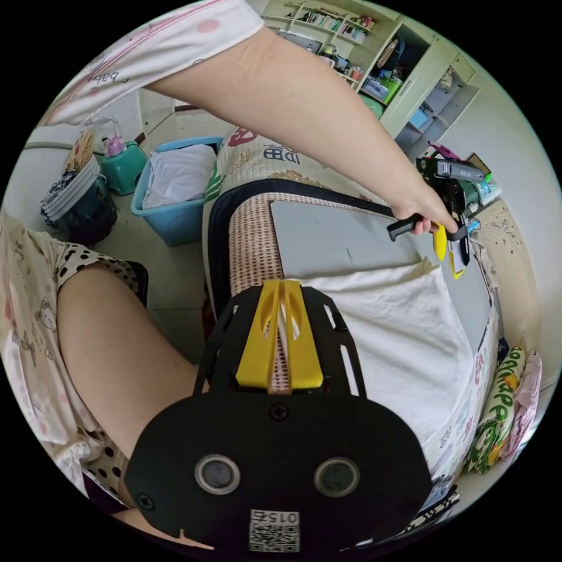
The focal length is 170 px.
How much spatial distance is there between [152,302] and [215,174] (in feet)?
4.05

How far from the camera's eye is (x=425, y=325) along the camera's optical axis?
0.47 meters

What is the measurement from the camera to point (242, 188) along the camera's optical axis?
0.55m

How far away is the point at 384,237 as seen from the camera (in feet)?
1.88

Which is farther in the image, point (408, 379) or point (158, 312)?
point (158, 312)

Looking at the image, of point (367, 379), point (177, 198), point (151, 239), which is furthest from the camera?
point (151, 239)

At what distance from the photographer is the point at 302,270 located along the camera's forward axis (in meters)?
0.45

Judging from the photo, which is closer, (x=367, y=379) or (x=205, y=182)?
(x=367, y=379)

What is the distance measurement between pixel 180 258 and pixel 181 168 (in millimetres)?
848

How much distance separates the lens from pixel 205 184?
1070 mm

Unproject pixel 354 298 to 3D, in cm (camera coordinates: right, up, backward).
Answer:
(21.2, -2.6, -44.8)

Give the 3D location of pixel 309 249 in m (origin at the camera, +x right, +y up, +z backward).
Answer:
(0.085, 0.117, -0.473)

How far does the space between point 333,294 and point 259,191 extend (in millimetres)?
443

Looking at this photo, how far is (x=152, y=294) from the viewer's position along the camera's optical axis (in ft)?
4.27

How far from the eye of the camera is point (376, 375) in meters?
0.39

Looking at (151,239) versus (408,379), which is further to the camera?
(151,239)

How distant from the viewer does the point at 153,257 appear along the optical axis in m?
1.40

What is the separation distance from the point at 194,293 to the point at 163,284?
0.35 metres

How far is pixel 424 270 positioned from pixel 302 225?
57.5 centimetres

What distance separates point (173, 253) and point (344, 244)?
1.61m

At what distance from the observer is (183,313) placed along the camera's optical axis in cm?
132.4

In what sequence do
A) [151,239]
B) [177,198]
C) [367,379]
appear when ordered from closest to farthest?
1. [367,379]
2. [177,198]
3. [151,239]

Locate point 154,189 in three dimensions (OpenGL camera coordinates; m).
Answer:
(-1.009, 0.797, -0.968)
